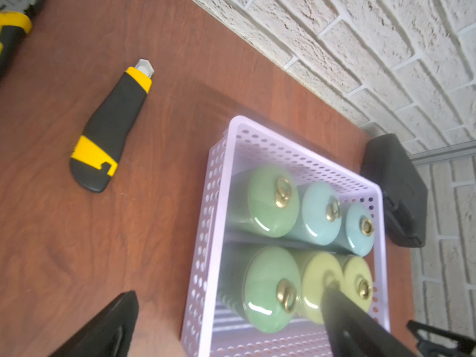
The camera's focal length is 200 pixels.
What would it take, sideways and vertically, for the arm to point at the black-and-yellow utility knife at x=93, y=161? A rough figure will do.
left by 14 cm and up by 2 cm

How far does the black-and-yellow utility knife at x=93, y=161 lie from the point of view of this shot? A rough figure will do.
about 20 cm

